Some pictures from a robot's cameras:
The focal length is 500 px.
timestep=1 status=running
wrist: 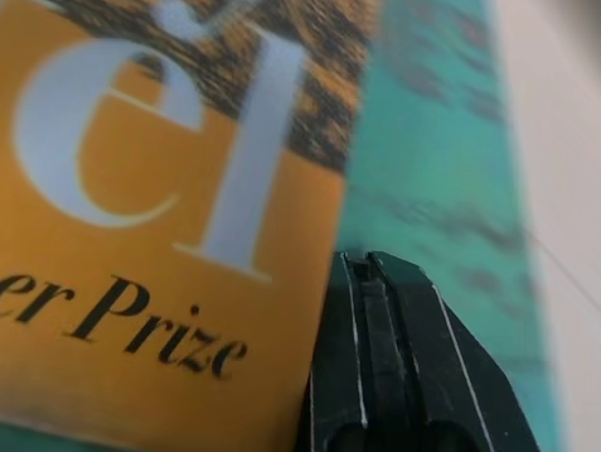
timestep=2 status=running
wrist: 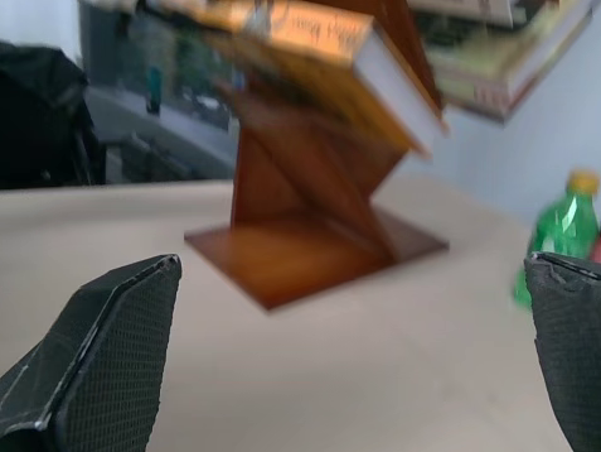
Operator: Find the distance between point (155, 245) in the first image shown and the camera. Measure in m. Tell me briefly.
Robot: I'd say 0.069m.
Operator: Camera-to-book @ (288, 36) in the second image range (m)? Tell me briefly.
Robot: Depth: 0.320m.
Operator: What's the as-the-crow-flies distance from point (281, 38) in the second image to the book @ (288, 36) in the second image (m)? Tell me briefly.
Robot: approx 0.006m
